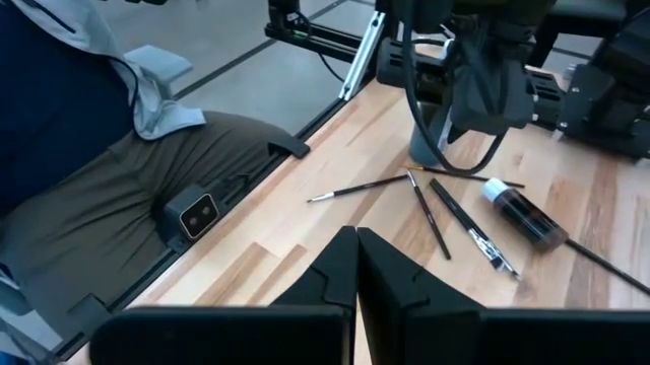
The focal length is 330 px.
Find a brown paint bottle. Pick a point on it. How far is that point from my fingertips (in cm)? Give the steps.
Where the fingertips would meet: at (356, 239), depth ≈ 10.9 cm
Brown paint bottle: at (535, 226), depth ≈ 35.6 cm
Ahead = object depth − fingertip depth = 35.6 − 10.9 = 24.7 cm
Right of the fingertips ≈ 21.9 cm
Down from the fingertips ≈ 2.8 cm
Total distance = √(ahead² + right² + down²) = √(24.7² + 21.9² + 2.8²) = 33.1 cm
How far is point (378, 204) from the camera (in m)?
0.41
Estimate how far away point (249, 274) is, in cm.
35.4
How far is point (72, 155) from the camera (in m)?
0.53
